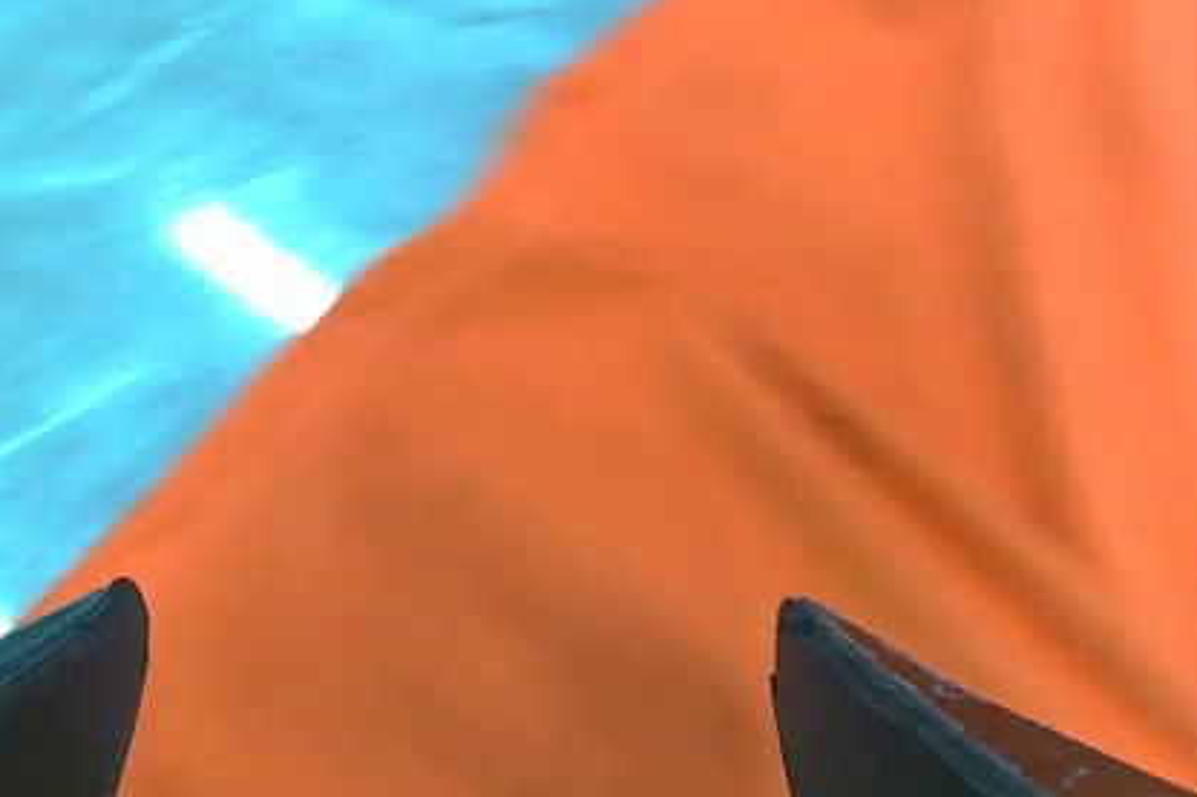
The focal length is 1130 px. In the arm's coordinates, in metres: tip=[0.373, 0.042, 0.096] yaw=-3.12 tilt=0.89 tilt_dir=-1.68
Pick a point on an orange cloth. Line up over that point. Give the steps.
Orange cloth: pixel (948, 283)
Where the gripper would land: (408, 570)
Gap right in the picture ~ 0.118 m
Gap up in the picture ~ 0.063 m
Picture right, in the arm's axes = (cos(yaw), sin(yaw)) = (cos(-3.12), sin(-3.12)) = (-1.000, -0.022)
Picture up, in the arm's axes = (-sin(yaw), cos(yaw)) = (0.022, -1.000)
Move = gap right * picture right + gap up * picture up = 0.118 * (-1.000, -0.022) + 0.063 * (0.022, -1.000) = (-0.117, -0.066) m
Goal = tip + move = (0.373, 0.042) + (-0.117, -0.066) = (0.256, -0.024) m
Distance to move = sqrt((-0.117)**2 + (-0.066)**2) = 0.134 m
Lined up before the move (within 0.02 m)? 0.134 >= 0.02, so no
